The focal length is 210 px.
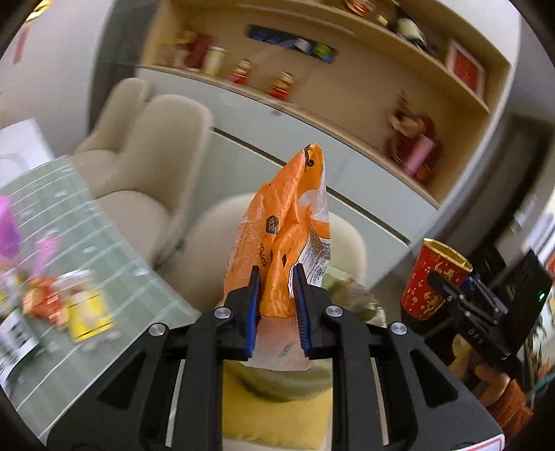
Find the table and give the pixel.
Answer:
(90, 243)

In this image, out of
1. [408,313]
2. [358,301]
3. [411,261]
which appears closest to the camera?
[408,313]

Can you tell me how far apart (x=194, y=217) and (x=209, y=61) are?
887mm

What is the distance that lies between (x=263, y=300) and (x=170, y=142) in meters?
0.785

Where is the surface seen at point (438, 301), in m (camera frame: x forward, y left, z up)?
(0.178, -0.186, -0.093)

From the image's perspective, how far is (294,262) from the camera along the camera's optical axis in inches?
4.60

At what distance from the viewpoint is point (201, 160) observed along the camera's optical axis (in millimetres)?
698

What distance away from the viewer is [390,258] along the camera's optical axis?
0.819 m

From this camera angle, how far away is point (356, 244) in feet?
1.346

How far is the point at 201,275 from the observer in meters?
0.317

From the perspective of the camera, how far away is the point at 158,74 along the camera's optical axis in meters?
0.786

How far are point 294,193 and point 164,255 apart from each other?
705 millimetres

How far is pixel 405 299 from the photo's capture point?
0.213 metres

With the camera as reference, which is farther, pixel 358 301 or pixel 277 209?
pixel 358 301

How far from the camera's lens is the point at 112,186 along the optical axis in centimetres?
74.8

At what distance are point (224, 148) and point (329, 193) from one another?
0.477 metres

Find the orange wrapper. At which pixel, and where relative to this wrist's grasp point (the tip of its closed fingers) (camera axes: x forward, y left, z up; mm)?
(291, 229), offset (-11, -9, 30)

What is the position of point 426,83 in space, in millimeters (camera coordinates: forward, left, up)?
(644, -696, 637)
